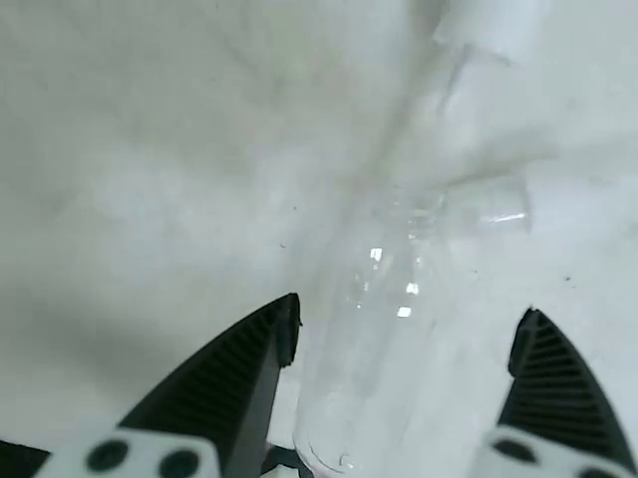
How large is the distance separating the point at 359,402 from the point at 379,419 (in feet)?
0.04

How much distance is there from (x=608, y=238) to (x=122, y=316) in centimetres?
18.0

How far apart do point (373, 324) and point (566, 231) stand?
75 mm

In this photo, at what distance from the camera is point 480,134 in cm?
13.9

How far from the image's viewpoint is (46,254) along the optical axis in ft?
0.55

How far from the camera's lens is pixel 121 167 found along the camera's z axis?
0.493 feet

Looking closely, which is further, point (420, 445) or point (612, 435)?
point (420, 445)

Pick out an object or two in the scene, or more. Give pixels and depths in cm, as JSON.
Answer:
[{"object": "loose bottle", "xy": [379, 340], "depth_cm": 17.6}]

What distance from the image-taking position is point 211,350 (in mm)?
105

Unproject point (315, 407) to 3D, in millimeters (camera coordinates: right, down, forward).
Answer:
(-5, 72, 193)

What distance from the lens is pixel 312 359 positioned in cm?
18.2

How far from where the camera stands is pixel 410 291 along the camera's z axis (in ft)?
0.54

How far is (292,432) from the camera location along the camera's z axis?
0.658 feet

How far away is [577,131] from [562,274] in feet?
0.17

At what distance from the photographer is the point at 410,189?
148mm

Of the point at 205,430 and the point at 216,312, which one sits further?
the point at 216,312

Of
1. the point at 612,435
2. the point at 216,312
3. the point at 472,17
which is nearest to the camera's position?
the point at 612,435

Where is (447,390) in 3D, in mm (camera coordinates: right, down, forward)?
(49, 62, 185)
